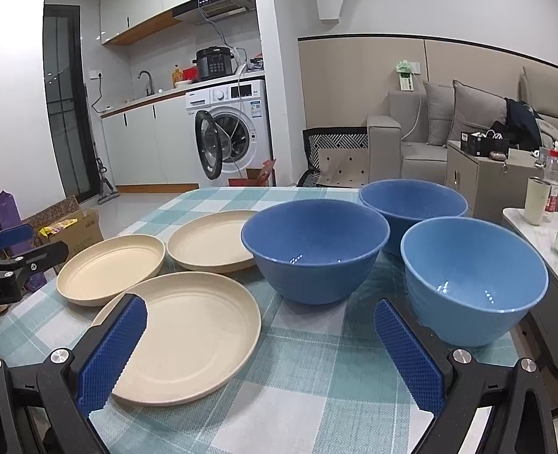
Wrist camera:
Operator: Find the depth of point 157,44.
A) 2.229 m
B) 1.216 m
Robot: A
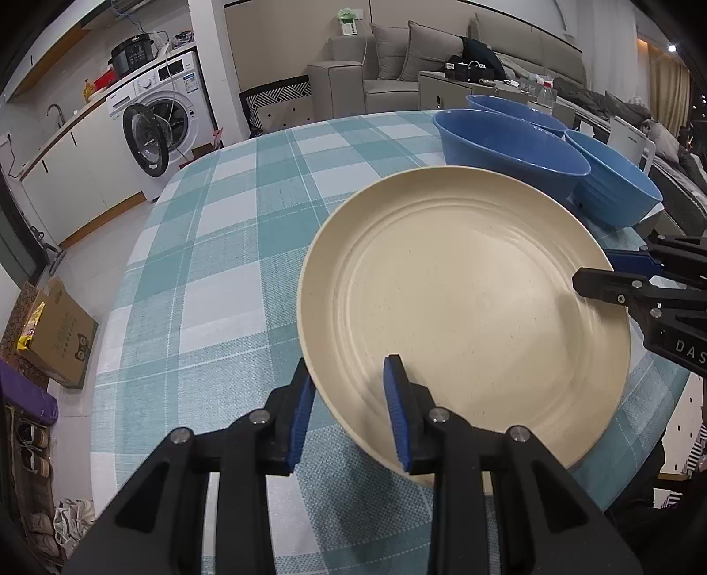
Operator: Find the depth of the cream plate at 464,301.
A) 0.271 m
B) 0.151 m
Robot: B
